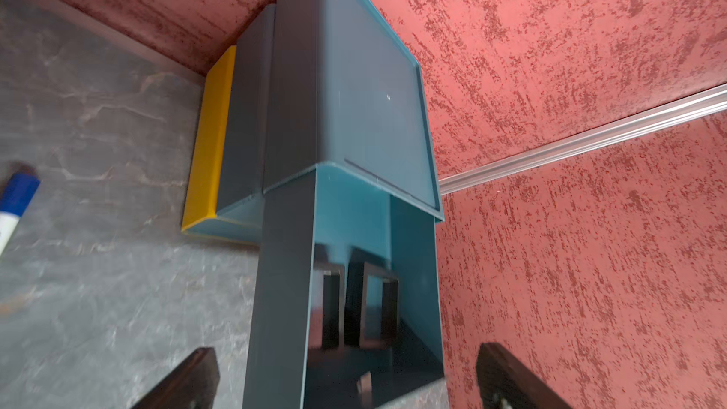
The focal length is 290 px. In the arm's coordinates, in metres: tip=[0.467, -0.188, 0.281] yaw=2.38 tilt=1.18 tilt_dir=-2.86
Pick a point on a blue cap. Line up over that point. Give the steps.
Blue cap: at (21, 187)
Spot straight below the gripper: (107, 353)
Gap right in the image: about -0.091 m
Gap up in the image: about 0.108 m
Image right, in the arm's axes = (cos(yaw), sin(yaw)) = (cos(2.38), sin(2.38)) = (-0.724, 0.690)
Image up, in the arm's axes = (-sin(yaw), cos(yaw)) = (-0.690, -0.724)
Move = gap right * image right + gap up * image up = -0.091 * (-0.724, 0.690) + 0.108 * (-0.690, -0.724) = (-0.009, -0.141) m
New position = tip + move = (0.467, -0.188) + (-0.009, -0.141) = (0.458, -0.329) m
Distance to move = sqrt((-0.009)^2 + (-0.141)^2) = 0.141 m
Already lined up (within 0.02 m)? 0.141 >= 0.02, so no
